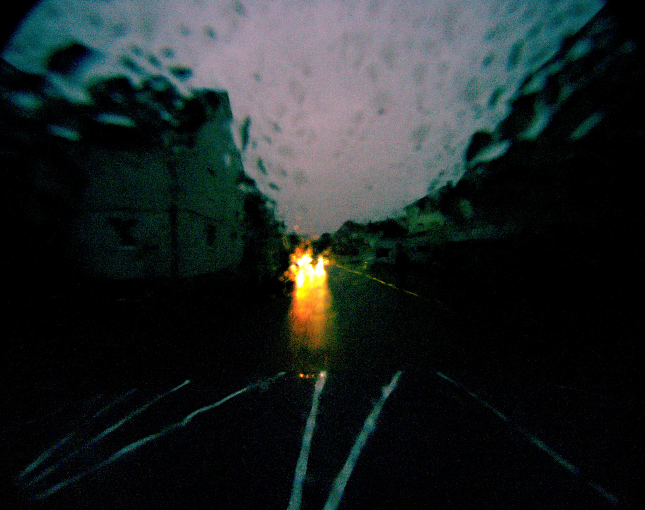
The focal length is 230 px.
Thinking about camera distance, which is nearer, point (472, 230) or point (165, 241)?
point (165, 241)

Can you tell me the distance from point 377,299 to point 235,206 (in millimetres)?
11417

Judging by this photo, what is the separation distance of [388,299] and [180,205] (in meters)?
8.80

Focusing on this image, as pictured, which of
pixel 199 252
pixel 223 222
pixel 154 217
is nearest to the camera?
pixel 154 217

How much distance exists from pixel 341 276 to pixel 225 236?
8719 mm

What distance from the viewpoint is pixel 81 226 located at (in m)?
8.76

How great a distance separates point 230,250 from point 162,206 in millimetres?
5309

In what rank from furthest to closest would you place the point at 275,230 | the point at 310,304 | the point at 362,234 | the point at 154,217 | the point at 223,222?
the point at 362,234, the point at 275,230, the point at 223,222, the point at 154,217, the point at 310,304

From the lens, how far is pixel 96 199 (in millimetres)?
8737

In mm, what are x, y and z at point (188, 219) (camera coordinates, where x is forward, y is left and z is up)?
(9258, 5507, 1536)

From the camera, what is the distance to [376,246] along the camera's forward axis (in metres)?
20.0

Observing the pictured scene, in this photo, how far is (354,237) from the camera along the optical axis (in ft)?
200

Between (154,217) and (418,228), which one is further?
(418,228)

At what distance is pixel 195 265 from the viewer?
9.69 meters

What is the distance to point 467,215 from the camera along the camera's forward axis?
13766mm

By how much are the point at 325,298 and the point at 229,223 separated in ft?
27.3

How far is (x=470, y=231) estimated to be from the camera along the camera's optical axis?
13.3 m

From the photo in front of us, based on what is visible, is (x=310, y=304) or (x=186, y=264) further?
(x=186, y=264)

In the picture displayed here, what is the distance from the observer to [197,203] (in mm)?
9886

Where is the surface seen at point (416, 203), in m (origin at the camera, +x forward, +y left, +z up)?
(38.94, -15.87, 9.27)

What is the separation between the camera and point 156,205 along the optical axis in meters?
8.86

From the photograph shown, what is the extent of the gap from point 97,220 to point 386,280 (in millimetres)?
13688

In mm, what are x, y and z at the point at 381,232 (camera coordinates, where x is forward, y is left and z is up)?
(47344, -12089, 5155)
